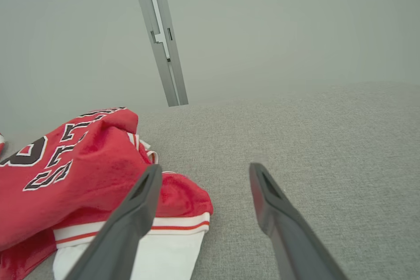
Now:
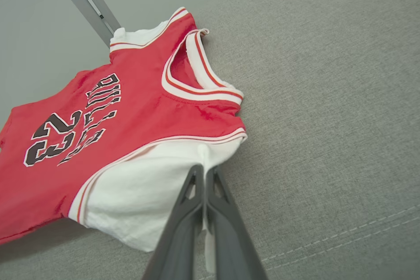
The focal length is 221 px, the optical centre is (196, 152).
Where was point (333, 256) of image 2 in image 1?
out of view
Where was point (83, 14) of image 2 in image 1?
[154, 55]
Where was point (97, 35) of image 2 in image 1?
[157, 76]
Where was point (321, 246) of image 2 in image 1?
out of view
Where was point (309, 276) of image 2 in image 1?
out of view
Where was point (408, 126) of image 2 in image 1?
out of view
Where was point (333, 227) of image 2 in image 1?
out of view
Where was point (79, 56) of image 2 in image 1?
[134, 87]
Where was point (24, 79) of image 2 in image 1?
[76, 89]
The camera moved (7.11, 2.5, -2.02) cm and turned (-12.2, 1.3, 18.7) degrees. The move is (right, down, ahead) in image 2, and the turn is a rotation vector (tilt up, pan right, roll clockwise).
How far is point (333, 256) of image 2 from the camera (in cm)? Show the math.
Match in image 1: out of view, so can't triangulate
Depth by eye: about 14.2 cm
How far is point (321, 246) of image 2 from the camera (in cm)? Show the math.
Match in image 1: out of view, so can't triangulate
Depth by eye: about 14.6 cm
